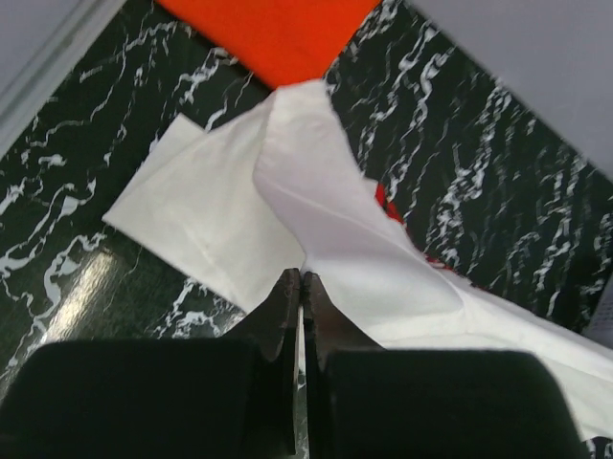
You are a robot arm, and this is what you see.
Could you estimate how far the surface at (13, 251) is from the camera?
35.5 cm.
Pick the nearer of the surface at (460, 208) and the surface at (283, 55).
The surface at (283, 55) is closest.
Is the surface at (513, 163) farther from the camera than the surface at (25, 303), or is it the other way around?
The surface at (513, 163) is more distant.
depth of the surface at (502, 187)
It's about 60.2 cm away.
Estimate the camera's range to the surface at (248, 136).
Somewhere near 43.8 cm.
